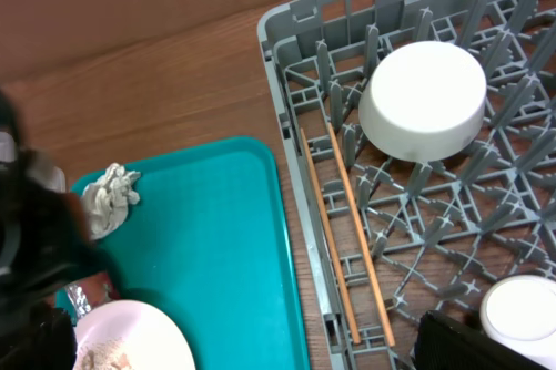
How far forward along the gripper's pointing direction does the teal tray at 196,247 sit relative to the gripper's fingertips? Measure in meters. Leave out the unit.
0.299
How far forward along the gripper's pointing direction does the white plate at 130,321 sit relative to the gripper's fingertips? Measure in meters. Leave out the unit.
0.247
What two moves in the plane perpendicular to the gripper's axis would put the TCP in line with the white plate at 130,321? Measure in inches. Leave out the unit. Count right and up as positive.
-5.3, -9.2
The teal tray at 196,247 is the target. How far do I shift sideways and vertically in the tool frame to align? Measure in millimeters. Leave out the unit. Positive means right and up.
-59, -164
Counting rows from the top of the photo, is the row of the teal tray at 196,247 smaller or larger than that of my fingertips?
smaller
